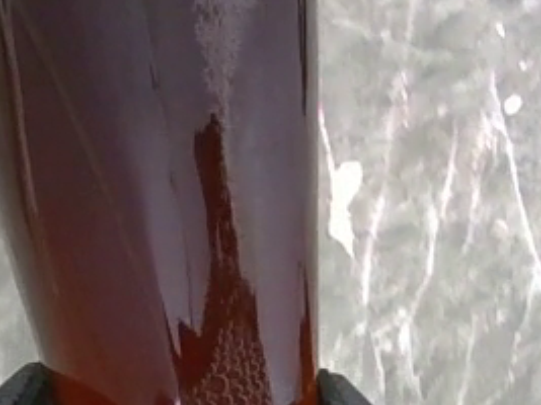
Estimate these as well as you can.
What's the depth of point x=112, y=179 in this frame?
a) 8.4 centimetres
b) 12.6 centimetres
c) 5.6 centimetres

b

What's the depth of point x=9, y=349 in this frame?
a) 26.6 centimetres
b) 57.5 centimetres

a

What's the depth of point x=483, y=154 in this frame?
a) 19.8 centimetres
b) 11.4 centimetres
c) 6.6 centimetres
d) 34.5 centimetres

d

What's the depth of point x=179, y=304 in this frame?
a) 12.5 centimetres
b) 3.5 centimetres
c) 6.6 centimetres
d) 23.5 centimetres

a

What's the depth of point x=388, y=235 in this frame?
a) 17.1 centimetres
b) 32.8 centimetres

b

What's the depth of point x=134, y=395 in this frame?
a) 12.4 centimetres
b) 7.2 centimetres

a

